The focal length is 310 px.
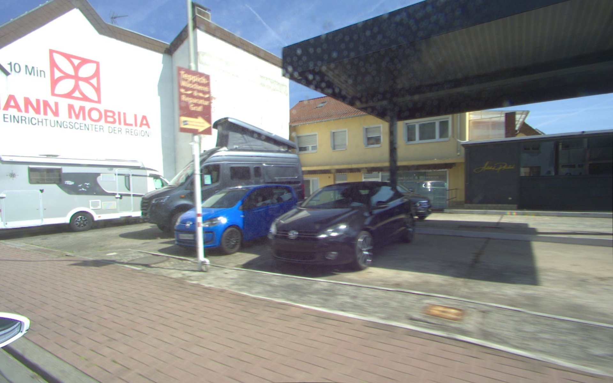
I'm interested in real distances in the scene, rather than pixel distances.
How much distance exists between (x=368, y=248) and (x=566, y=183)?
1054 cm

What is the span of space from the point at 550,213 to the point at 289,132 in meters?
16.7

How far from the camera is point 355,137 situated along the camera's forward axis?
20.9 m

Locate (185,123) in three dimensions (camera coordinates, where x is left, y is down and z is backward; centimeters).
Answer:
(222, -129, -570)

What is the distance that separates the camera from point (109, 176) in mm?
13477

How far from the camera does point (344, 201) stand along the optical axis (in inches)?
271

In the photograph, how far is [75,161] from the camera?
1241cm

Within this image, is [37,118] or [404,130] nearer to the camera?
[37,118]

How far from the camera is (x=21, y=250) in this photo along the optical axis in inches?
326

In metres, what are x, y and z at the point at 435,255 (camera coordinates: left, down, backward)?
(-2.45, 1.06, -5.96)

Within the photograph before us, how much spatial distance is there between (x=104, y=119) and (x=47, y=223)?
20.6 ft

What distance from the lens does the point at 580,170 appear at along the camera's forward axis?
1456 cm

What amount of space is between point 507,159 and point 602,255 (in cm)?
1169

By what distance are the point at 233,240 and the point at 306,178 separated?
48.7 ft

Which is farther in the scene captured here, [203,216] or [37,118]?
[37,118]

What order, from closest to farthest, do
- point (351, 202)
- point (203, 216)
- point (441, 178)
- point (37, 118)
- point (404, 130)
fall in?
1. point (351, 202)
2. point (203, 216)
3. point (37, 118)
4. point (441, 178)
5. point (404, 130)

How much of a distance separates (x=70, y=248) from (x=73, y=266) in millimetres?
3019

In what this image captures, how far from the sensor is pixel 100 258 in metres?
6.68

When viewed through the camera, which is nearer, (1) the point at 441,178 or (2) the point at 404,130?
(1) the point at 441,178

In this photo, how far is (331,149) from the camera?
22060mm

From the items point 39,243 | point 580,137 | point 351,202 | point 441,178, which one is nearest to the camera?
point 351,202

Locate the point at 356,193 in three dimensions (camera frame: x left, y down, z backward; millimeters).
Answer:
(-1055, -74, -6725)

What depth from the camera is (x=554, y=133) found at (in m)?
12.3
